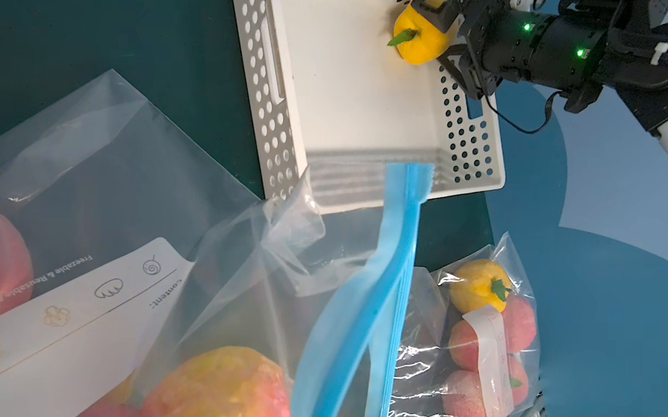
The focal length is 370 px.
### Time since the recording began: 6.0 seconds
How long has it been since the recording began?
It has been 6.0 seconds since the recording began.

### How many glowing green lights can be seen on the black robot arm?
Two brighter ones

### camera to the surface at 565,370 distance pls
Measure in inches. Format: JSON
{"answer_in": 25.2}

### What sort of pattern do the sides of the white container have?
Its sides are dotted with rows of small holes.

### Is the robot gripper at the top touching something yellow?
Yes, the black gripper is at a yellow pepper-like item with a green stem.

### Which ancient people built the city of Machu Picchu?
Machu Picchu was built by the Inca.

